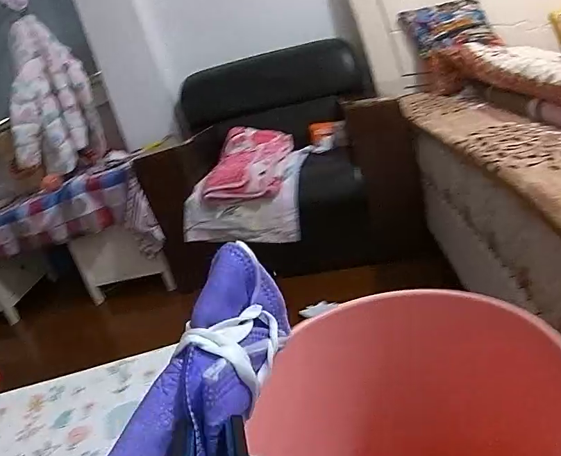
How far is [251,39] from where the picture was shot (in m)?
1.898

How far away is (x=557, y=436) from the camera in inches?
8.01

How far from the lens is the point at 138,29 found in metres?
1.807

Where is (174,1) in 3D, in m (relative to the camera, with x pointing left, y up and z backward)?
(0.451, 1.135, -1.846)

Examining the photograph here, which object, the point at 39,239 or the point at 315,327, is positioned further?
the point at 39,239

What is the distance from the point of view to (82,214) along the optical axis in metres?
1.485

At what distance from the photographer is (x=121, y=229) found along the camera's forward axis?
154.6 cm

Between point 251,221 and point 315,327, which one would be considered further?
point 251,221

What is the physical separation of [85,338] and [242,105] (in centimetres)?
115.1

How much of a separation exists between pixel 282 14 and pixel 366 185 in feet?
3.411

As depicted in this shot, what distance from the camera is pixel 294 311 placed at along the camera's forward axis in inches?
50.77

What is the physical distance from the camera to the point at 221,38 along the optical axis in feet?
6.254

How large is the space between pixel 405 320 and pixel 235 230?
1.090 metres

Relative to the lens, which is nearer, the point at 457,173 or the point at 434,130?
the point at 457,173

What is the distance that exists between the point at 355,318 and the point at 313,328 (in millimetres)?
35

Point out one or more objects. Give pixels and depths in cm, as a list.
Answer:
- pink bin (448, 392): 31.1 cm
- folded purple face mask (205, 378): 11.4 cm

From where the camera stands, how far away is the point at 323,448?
305 mm

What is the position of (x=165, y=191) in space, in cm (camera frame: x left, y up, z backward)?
(38.4, 13.2, -142.1)
